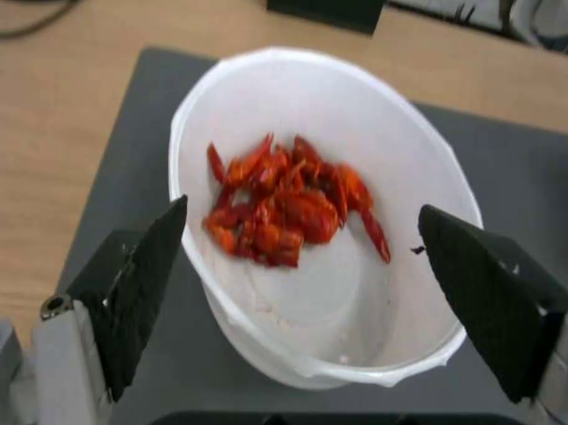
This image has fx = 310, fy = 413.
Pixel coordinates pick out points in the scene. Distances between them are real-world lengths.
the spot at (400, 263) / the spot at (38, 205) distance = 33.8 cm
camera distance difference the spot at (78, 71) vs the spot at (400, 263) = 9.3 cm
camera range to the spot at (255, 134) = 30.5 cm
